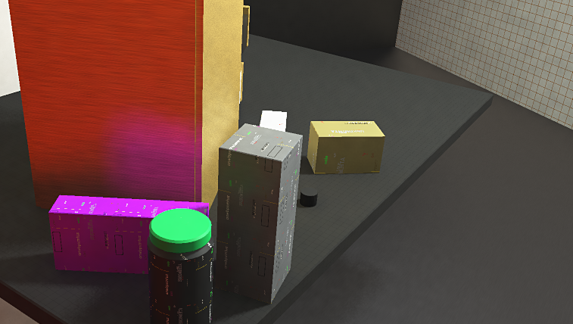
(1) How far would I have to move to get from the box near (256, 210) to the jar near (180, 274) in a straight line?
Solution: 4.5 inches.
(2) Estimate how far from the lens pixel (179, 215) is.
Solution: 24.0 inches.
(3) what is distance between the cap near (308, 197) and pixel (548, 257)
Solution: 61.9 inches.
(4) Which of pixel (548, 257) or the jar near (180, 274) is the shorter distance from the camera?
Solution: The jar near (180, 274).
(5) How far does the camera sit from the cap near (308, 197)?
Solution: 35.2 inches.
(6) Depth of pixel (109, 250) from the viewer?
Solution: 28.1 inches.
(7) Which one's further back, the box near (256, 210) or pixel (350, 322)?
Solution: Pixel (350, 322).
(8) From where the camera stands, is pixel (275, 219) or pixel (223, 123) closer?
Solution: Pixel (275, 219).
